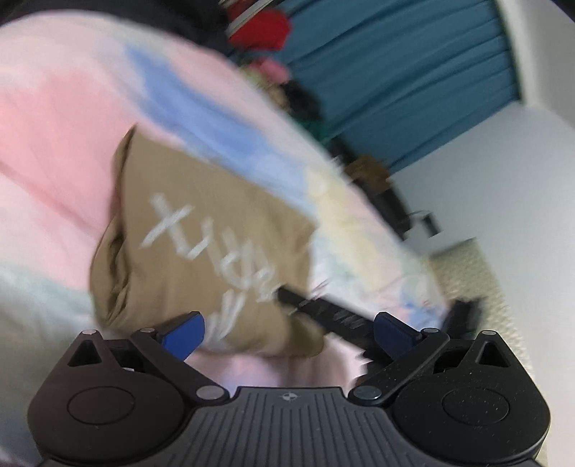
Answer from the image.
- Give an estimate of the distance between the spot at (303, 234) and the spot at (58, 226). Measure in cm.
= 27.4
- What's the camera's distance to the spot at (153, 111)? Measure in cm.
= 27.6
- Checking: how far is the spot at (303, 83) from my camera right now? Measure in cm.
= 150.1
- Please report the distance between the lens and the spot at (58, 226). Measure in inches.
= 5.5
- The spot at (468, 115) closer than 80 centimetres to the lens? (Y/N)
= N
